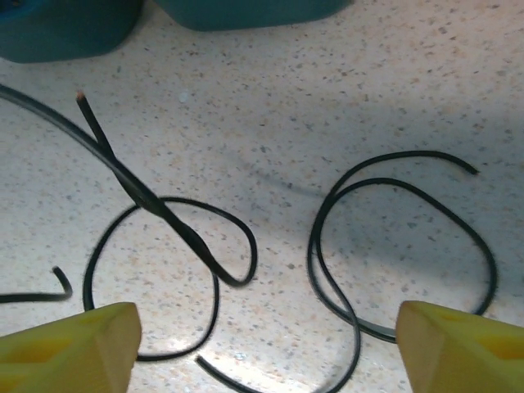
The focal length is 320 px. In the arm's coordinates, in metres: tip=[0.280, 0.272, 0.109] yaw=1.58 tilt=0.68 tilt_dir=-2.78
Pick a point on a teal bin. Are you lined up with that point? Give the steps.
Teal bin: at (205, 15)
Where the gripper would land if lowered vertically: (312, 288)
Error right in the image ≈ -0.054 m
Error up in the image ≈ 0.164 m
Image right, in the arm's axes = (cos(yaw), sin(yaw)) = (cos(1.58), sin(1.58)) = (-0.009, 1.000)
Image up, in the arm's axes = (-sin(yaw), cos(yaw)) = (-1.000, -0.009)
Move = error right × image right + error up × image up = -0.054 × (-0.009, 1.000) + 0.164 × (-1.000, -0.009) = (-0.164, -0.055) m
New position = tip + move = (0.280, 0.272) + (-0.164, -0.055) = (0.116, 0.217) m
Length of the move = √((-0.164)² + (-0.055)²) = 0.173 m
Lined up (within 0.02 m)? 0.173 ≥ 0.02, so no
